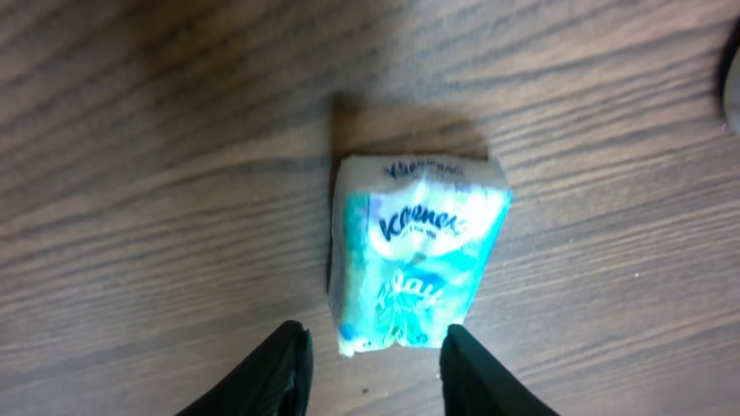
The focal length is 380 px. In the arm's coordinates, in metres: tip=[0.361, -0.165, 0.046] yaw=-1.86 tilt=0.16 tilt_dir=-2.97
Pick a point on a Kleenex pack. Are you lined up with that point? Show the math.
Kleenex pack: pixel (420, 203)
Going straight down, the gripper lands at: (362, 273)
Error right in the image ≈ 0.017 m
Error up in the image ≈ 0.024 m
Image right, in the arm's axes = (cos(yaw), sin(yaw)) = (cos(-1.86), sin(-1.86)) = (-0.285, -0.958)
Image up, in the arm's axes = (-sin(yaw), cos(yaw)) = (0.958, -0.285)
Move = error right × image right + error up × image up = 0.017 × (-0.285, -0.958) + 0.024 × (0.958, -0.285) = (0.018, -0.023) m
Goal = tip + move = (0.361, -0.165) + (0.018, -0.023) = (0.379, -0.188) m
Distance to move = √(0.018² + (-0.023)²) = 0.029 m
Lined up (within 0.02 m)? 0.029 ≥ 0.02, so no
